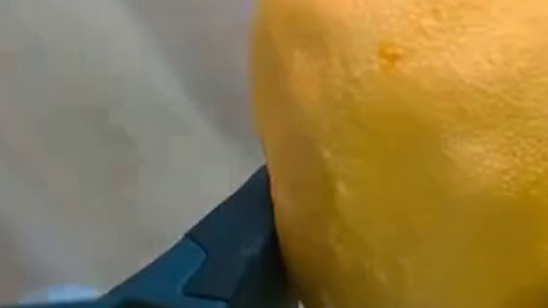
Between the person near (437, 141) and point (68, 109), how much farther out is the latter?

Person not visible.

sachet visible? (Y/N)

N.

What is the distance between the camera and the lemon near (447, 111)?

64 millimeters.

